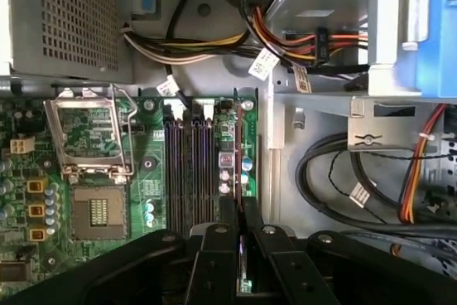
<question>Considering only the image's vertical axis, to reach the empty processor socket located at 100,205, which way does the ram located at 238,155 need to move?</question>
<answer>down</answer>
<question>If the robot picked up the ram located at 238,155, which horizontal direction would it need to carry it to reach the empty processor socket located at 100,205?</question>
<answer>left</answer>
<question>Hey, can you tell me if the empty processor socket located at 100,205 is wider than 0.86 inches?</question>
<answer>yes</answer>
